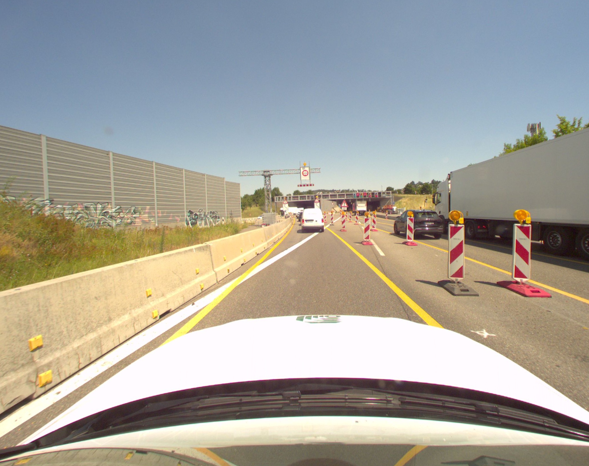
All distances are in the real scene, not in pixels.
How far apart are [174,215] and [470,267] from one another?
79.3 ft

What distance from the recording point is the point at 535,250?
32.6 ft

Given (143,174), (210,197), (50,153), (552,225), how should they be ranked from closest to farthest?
1. (552,225)
2. (50,153)
3. (143,174)
4. (210,197)

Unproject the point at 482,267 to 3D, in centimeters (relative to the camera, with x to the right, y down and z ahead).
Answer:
(504, 91, 700)

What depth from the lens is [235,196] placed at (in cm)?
3695

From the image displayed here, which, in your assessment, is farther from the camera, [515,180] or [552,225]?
[515,180]

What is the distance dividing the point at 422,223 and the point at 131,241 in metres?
13.2

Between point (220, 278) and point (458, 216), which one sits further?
point (458, 216)

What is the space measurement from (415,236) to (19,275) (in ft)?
42.9

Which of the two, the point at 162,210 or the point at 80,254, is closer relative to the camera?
the point at 80,254

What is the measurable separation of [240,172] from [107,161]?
16.1 m

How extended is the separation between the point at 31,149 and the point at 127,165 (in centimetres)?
593

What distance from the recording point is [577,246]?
8.05m

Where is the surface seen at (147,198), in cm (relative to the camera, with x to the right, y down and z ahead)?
(-1139, -274, 2216)

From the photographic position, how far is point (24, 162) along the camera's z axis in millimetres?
14235

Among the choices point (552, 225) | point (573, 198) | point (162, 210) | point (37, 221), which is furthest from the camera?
point (162, 210)

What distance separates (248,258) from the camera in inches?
359

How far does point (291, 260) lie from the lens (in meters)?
8.88

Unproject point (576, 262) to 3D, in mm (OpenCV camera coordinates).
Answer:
(8213, 862, 7421)

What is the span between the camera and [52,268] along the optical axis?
7404 mm

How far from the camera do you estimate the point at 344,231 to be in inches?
841

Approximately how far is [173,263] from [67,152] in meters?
16.3

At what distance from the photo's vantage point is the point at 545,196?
9081 mm
